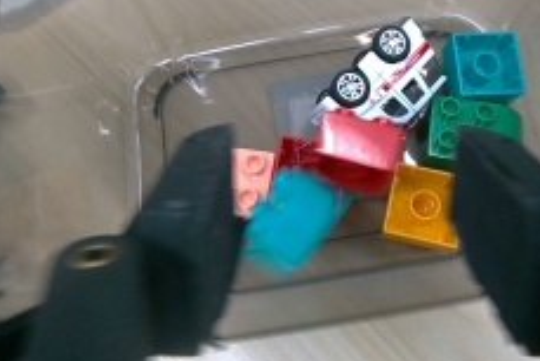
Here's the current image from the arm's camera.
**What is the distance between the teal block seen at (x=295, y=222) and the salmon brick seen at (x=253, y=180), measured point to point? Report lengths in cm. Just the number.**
3.0

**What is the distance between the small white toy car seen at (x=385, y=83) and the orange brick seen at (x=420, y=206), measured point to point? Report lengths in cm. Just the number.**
5.6

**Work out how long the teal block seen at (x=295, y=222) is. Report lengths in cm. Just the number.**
4.5

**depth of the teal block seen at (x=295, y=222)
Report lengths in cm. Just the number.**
21.5

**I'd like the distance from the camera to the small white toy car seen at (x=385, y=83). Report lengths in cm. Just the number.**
22.5

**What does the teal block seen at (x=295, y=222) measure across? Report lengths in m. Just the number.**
0.031

